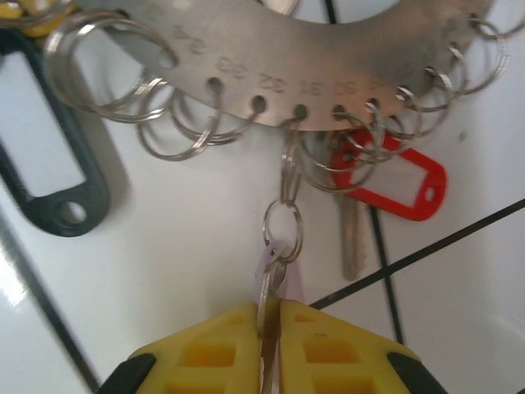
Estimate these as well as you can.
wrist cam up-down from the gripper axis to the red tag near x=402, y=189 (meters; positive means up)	+0.026
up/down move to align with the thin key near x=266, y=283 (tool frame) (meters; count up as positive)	+0.013
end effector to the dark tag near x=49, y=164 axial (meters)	0.005
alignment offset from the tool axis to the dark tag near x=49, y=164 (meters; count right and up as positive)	(-0.054, +0.045)
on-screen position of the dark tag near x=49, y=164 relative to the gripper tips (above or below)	above
